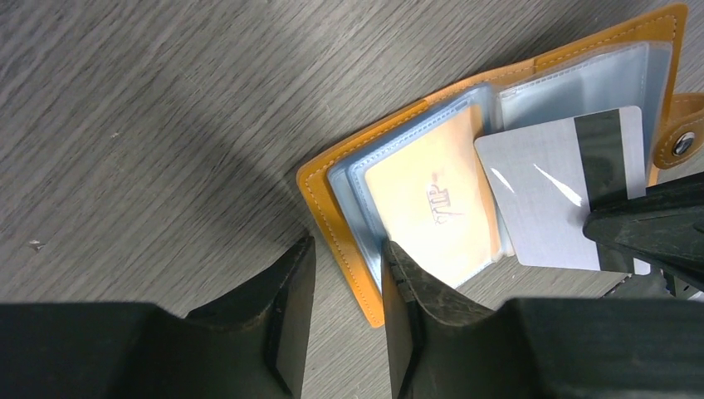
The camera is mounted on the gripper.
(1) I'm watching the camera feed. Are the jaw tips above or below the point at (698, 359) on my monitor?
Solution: above
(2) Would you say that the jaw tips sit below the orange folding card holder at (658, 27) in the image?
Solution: yes
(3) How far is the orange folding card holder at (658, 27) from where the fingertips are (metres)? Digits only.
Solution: 0.143
